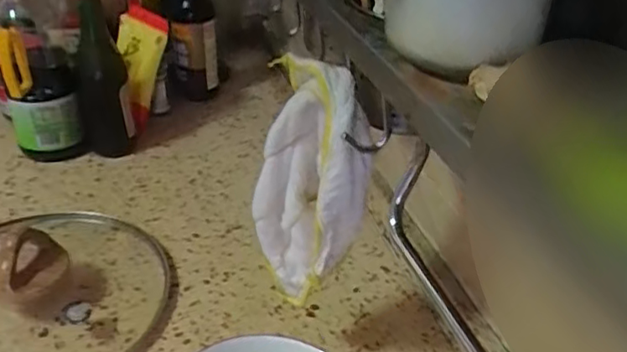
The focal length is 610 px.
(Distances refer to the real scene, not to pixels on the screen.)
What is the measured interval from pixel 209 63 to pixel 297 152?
55.1cm

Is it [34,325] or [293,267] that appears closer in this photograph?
[293,267]

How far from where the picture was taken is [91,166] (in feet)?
2.696

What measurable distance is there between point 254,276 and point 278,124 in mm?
264

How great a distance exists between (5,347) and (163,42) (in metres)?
0.409

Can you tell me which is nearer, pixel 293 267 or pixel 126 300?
pixel 293 267

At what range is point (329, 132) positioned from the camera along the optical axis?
1.346 ft

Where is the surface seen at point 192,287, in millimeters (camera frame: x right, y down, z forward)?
(-127, 117, 642)

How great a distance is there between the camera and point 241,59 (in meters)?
1.006

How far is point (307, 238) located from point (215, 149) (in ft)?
1.397

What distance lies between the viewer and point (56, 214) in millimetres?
716

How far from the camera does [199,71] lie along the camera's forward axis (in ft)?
3.089

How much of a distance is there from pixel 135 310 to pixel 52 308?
0.253ft

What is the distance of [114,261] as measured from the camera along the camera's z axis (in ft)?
2.200

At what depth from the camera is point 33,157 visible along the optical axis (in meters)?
0.825

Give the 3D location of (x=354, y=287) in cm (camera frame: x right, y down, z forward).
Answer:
(4.3, 11.8, 64.9)

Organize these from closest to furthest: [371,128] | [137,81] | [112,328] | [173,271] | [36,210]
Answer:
[371,128] → [112,328] → [173,271] → [36,210] → [137,81]

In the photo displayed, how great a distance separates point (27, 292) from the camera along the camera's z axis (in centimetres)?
56.5

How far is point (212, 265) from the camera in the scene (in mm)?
674

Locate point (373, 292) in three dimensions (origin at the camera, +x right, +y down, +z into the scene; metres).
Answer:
(0.063, 0.122, 0.641)

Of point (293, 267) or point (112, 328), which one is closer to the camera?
point (293, 267)

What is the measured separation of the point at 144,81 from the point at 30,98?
0.149 m

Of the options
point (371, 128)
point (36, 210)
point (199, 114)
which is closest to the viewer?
point (371, 128)
